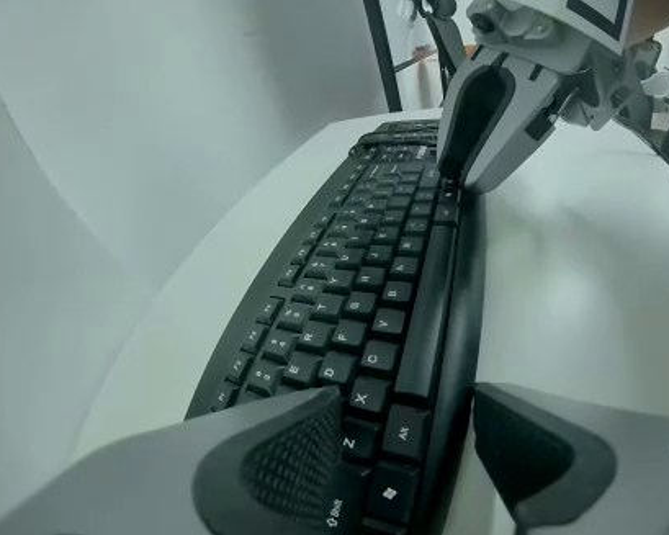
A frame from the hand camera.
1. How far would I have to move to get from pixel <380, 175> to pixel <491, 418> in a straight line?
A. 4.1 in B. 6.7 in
B
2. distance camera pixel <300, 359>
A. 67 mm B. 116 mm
B
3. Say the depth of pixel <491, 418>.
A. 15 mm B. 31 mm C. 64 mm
C
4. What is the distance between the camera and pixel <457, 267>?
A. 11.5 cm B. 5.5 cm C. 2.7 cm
A
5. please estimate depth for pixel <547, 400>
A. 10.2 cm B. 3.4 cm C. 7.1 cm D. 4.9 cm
D
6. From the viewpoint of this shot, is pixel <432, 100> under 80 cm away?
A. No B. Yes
A
